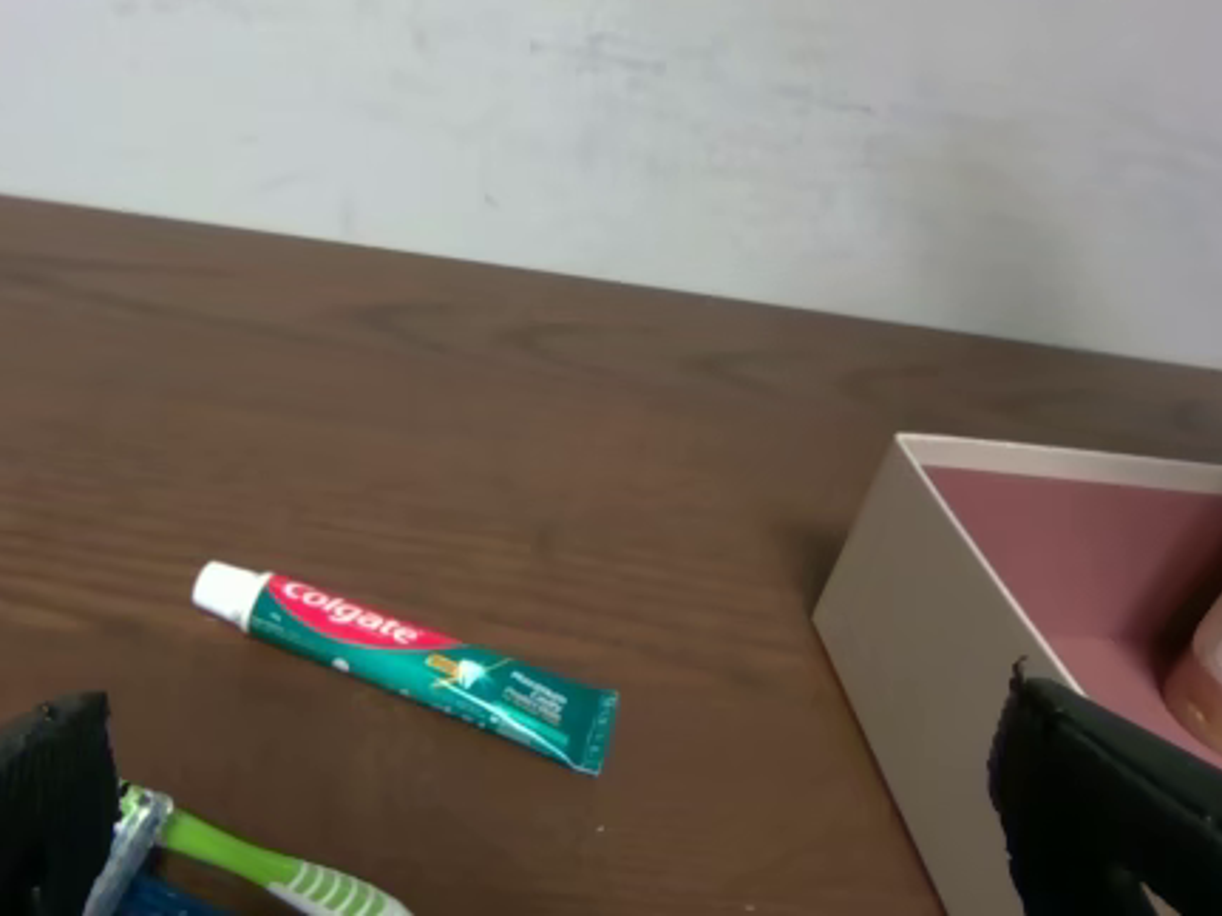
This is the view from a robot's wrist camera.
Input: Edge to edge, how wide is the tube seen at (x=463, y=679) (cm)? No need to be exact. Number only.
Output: 2
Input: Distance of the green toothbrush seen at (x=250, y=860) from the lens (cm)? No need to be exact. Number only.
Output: 24
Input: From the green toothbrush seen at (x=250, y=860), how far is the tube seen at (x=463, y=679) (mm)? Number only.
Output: 83
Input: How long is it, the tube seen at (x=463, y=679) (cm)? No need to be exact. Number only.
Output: 15
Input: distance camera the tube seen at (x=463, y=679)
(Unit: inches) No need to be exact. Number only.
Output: 12
